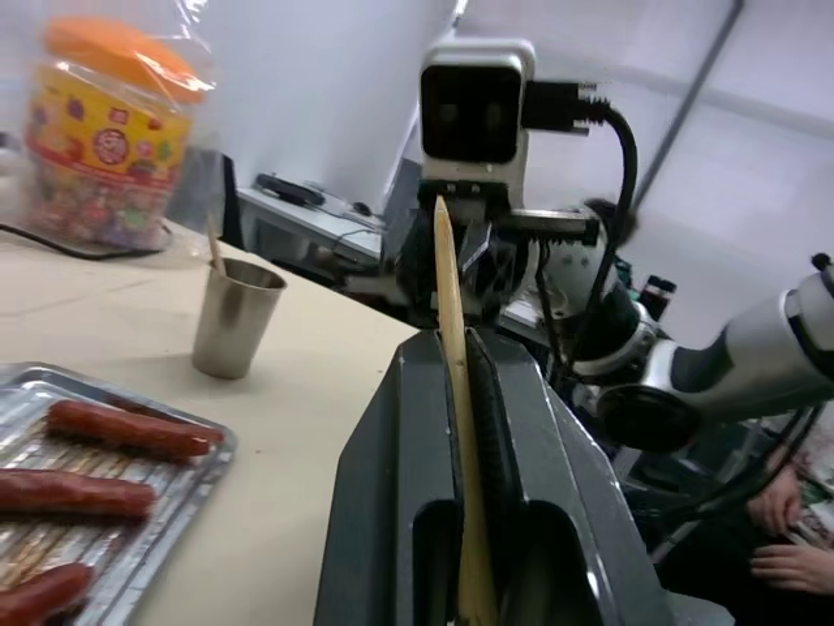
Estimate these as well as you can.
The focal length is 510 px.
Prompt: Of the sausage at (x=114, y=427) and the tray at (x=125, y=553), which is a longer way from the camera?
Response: Ranking the sausage at (x=114, y=427) and the tray at (x=125, y=553) by depth, the farther comes out as the sausage.

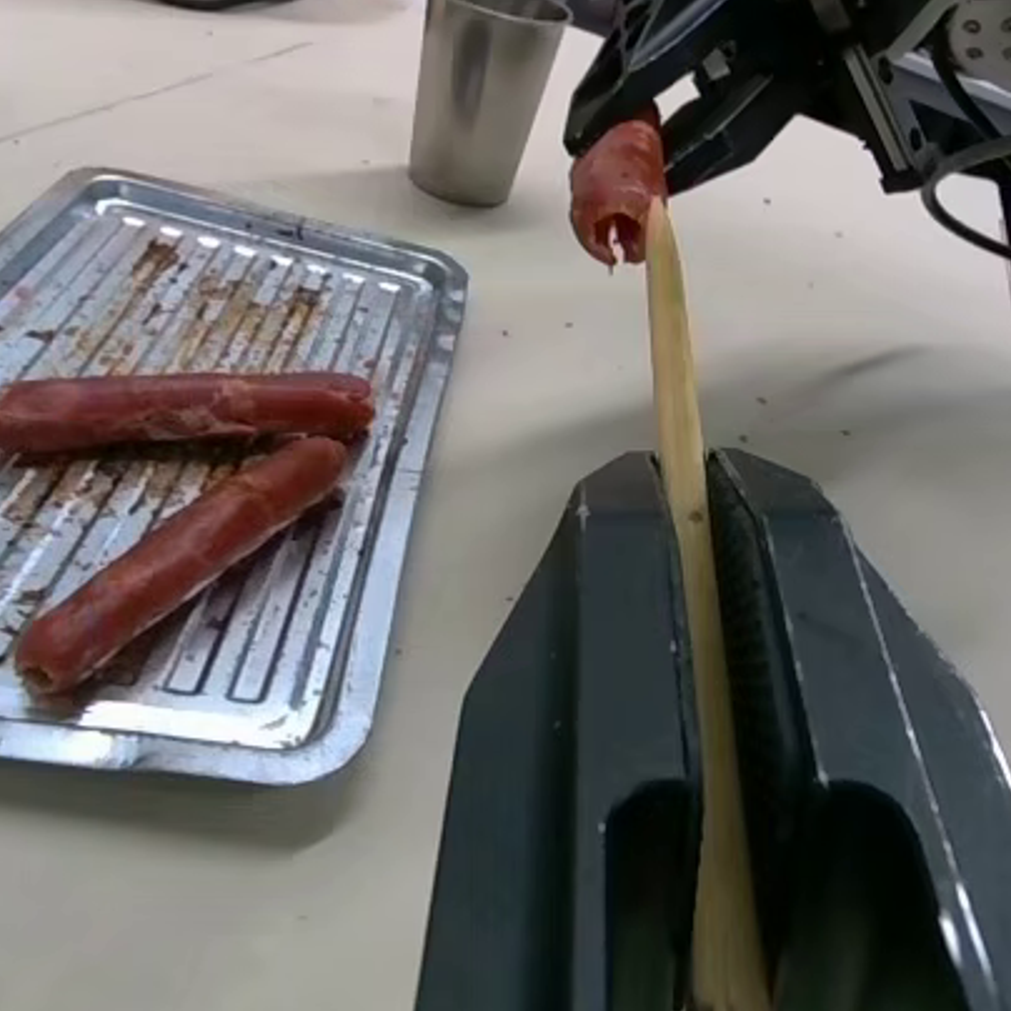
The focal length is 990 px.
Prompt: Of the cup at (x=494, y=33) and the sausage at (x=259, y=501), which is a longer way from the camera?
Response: Ranking the cup at (x=494, y=33) and the sausage at (x=259, y=501) by depth, the farther comes out as the cup.

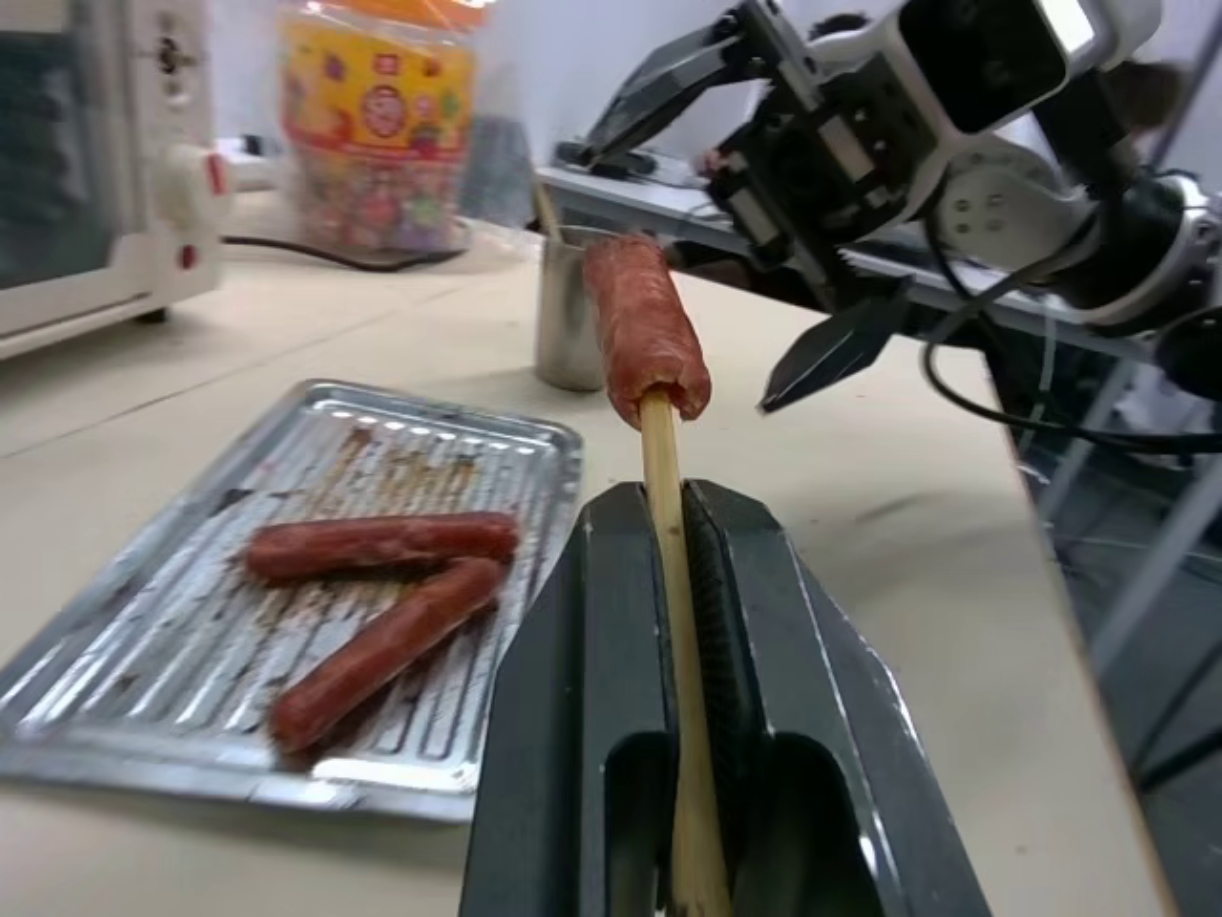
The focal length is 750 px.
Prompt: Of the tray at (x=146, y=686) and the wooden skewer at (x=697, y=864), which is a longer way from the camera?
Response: Ranking the tray at (x=146, y=686) and the wooden skewer at (x=697, y=864) by depth, the farther comes out as the tray.

